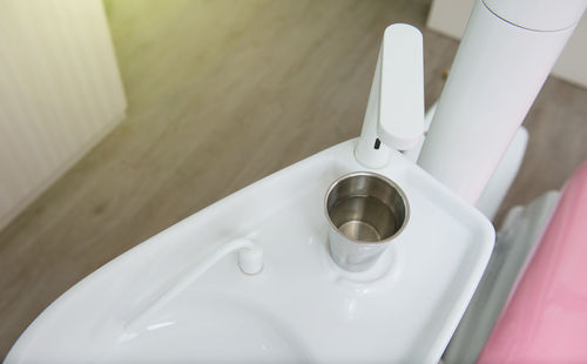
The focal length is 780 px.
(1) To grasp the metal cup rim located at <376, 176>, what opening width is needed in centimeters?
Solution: 7.0 centimetres
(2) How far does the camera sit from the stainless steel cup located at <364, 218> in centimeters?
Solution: 67.1 centimetres
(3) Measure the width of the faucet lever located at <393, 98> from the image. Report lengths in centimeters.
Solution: 4.1 centimetres
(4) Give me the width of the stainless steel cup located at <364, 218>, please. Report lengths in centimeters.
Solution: 6.8 centimetres
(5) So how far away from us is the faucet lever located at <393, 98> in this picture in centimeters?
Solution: 56.8 centimetres
